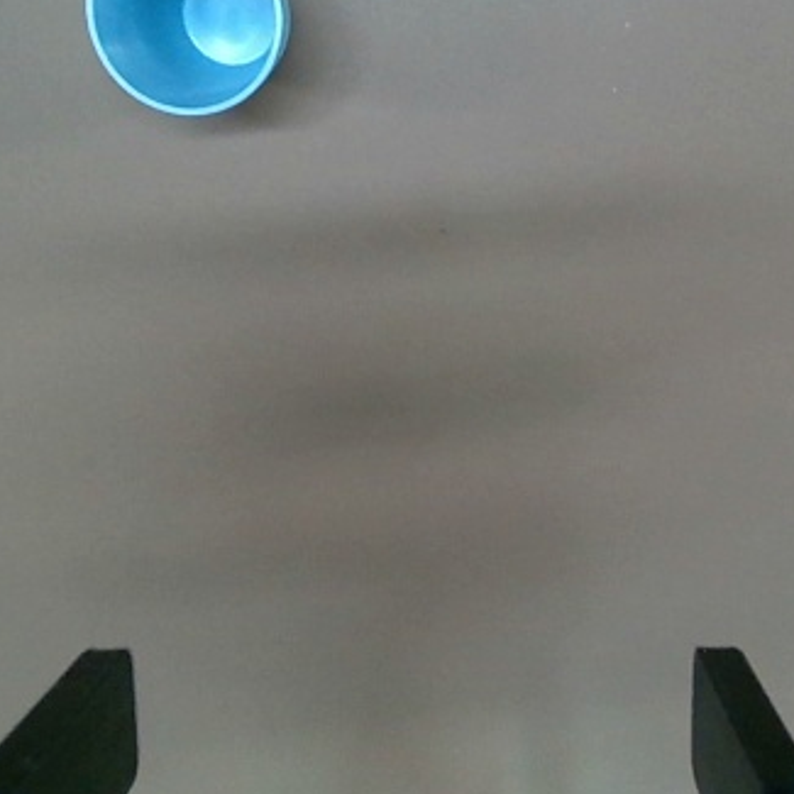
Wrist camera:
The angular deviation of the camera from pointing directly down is 23°.
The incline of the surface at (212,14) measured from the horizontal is 4°.
